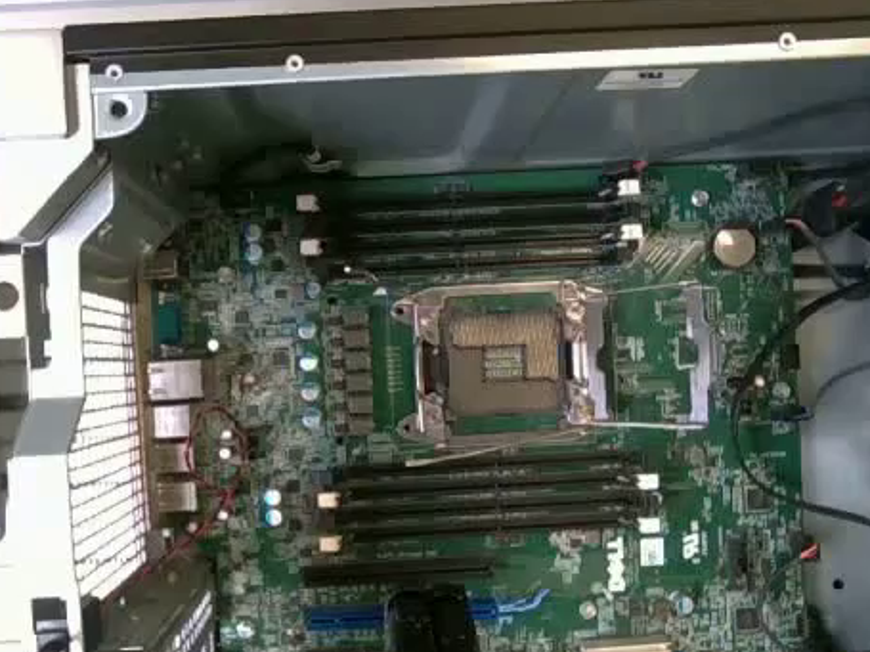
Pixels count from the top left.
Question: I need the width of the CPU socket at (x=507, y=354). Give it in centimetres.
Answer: 8.5 centimetres

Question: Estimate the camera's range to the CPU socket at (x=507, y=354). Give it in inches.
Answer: 14.1 inches

